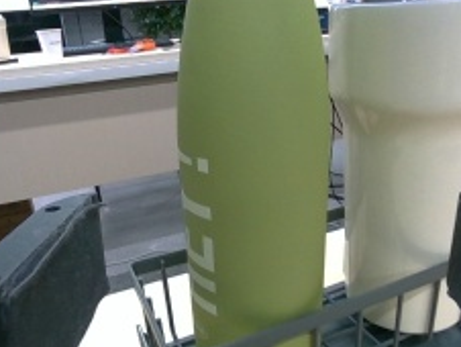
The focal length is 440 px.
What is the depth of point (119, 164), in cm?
154.1
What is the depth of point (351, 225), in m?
0.272
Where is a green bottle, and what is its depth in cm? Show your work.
Location: (249, 143)
Edges: (178, 144), (329, 144)
Apparent span = 329 - 178 = 151 px
Actual span ≈ 6.5 cm
Distance = focal length · actual span / apparent span = 440 · 6.5 / 151 = 18.9 cm
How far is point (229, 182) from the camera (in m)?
0.183
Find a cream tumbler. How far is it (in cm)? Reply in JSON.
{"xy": [421, 143], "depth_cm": 22.2}
